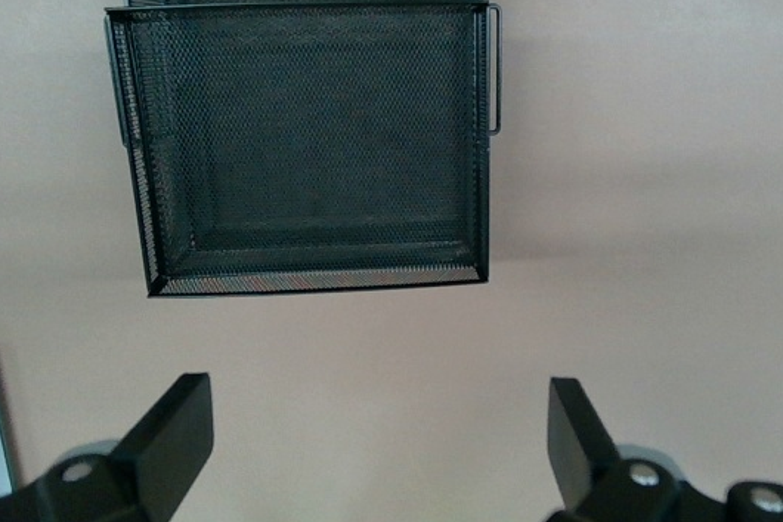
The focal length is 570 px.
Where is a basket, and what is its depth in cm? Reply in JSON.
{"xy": [299, 40], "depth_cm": 49.8}
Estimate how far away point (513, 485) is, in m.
0.641
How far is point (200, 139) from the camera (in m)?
0.505
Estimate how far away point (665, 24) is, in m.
0.540
